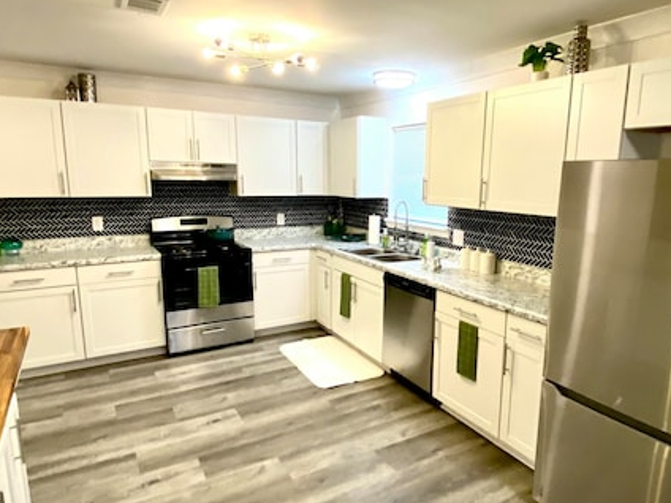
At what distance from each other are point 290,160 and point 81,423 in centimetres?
288

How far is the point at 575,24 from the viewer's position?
8.43 feet

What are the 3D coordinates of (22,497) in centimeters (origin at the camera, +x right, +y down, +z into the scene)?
(-127, 101, 205)

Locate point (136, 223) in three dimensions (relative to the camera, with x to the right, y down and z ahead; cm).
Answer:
(-181, -25, 458)

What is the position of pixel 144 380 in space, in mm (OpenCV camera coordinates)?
(-1467, 1006, 3835)

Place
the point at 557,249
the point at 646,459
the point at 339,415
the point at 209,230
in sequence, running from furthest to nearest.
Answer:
the point at 209,230 > the point at 339,415 > the point at 557,249 > the point at 646,459

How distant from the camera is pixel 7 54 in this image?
379cm

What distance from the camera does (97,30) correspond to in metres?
3.03

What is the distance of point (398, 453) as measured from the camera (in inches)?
109

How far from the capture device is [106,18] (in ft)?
9.09

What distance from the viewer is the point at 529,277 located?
3.15 metres

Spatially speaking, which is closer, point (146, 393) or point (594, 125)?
point (594, 125)

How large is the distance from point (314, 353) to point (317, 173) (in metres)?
1.89

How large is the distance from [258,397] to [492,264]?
76.6 inches

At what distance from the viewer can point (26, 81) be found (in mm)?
4129

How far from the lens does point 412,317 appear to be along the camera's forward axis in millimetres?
3400

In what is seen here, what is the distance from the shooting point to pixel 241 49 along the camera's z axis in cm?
319

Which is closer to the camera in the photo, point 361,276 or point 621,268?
point 621,268

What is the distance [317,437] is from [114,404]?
4.98ft

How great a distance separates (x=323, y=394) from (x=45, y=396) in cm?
200

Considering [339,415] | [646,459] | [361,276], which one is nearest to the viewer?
[646,459]

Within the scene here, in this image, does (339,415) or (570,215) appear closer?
(570,215)

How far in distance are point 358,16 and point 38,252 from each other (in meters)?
3.34
